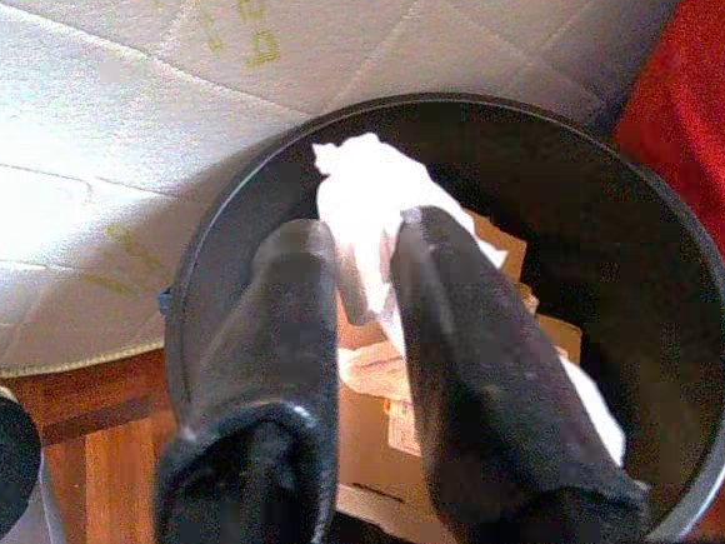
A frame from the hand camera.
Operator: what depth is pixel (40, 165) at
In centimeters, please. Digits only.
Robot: 27.5
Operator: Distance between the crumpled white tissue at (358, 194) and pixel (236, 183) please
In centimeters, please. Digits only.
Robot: 19.7
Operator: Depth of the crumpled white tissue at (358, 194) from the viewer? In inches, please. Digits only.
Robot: 4.1
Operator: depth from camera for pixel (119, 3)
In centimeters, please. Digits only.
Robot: 21.6
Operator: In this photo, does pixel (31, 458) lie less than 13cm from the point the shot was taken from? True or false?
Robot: false
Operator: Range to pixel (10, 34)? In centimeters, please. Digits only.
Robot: 21.4
